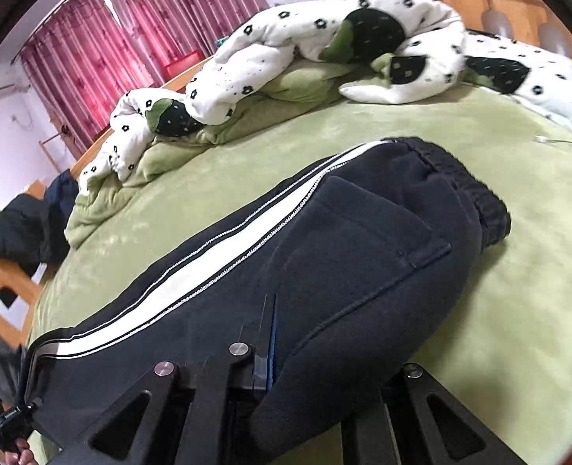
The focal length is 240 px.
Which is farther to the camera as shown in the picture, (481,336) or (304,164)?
(304,164)

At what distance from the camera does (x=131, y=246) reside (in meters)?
0.439

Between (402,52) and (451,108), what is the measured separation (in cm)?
16.8

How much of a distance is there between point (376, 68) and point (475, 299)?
19.41 inches

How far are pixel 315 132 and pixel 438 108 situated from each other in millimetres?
249

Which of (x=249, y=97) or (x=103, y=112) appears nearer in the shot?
(x=249, y=97)

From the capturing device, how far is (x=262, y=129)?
0.570 meters

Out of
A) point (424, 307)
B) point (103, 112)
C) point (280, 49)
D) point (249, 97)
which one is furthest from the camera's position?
point (103, 112)

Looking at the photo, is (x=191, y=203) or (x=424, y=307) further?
(x=191, y=203)

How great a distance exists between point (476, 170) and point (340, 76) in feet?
1.321

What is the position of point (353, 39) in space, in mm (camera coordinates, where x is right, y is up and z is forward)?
(137, 400, 368)

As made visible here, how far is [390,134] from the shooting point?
13.06 inches

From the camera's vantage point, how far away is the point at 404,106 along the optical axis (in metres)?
0.390

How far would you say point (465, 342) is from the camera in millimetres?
119

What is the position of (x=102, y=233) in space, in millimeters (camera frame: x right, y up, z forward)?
(-602, 2, 626)

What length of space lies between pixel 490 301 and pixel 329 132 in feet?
1.232

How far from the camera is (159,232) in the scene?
41.7 cm

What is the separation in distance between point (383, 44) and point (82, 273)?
96.1 centimetres

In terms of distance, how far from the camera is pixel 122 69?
146.7cm

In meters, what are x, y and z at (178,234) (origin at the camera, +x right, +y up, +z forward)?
(-0.180, -0.002, 0.378)

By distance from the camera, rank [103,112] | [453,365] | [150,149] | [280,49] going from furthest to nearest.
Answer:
1. [103,112]
2. [150,149]
3. [280,49]
4. [453,365]

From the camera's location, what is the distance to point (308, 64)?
1.505 ft

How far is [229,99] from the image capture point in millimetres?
474
